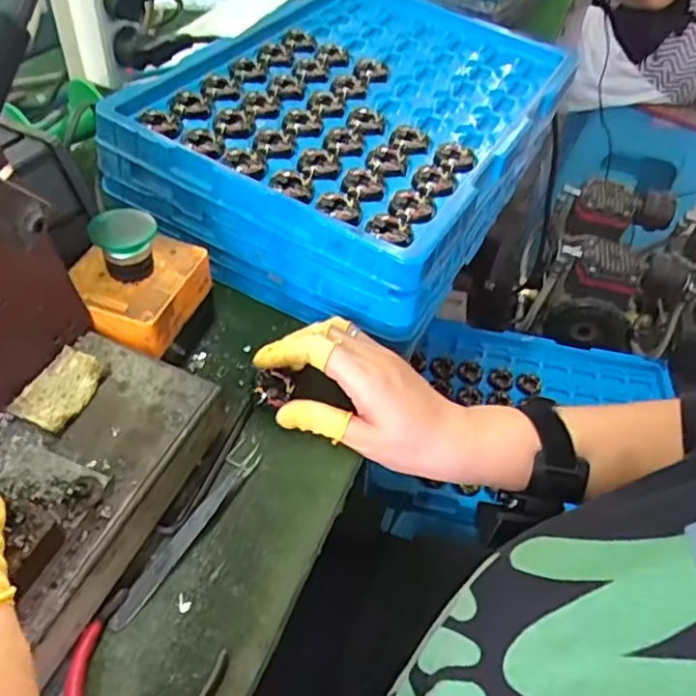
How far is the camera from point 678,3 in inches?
46.38

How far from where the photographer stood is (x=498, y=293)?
1.060 meters

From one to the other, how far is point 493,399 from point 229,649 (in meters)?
0.527

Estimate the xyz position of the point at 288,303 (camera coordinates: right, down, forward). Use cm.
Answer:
(-4.5, -3.4, 46.4)

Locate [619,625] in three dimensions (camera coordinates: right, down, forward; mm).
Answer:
(89, 91, 202)

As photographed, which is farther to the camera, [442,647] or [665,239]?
[665,239]

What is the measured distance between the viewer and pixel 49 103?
0.619 m

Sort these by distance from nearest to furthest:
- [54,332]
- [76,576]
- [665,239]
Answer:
[76,576]
[54,332]
[665,239]

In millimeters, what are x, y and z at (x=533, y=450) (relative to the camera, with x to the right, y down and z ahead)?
(115, 64, 384)

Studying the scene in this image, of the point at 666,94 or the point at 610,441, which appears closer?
the point at 610,441

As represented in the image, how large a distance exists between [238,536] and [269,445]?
64 mm

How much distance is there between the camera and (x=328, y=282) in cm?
42.6

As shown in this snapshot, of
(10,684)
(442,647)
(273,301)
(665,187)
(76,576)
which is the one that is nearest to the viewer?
(10,684)

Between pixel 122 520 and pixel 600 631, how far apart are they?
0.725 feet

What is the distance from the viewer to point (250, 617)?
32.8cm

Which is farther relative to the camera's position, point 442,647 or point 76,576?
point 76,576

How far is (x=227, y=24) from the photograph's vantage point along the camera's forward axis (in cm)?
81.5

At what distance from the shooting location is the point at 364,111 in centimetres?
50.6

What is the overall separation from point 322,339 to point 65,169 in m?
0.181

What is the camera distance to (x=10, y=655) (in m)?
0.202

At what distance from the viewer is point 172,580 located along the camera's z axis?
0.336 metres

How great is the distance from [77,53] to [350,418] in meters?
0.447

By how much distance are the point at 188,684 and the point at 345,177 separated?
332mm
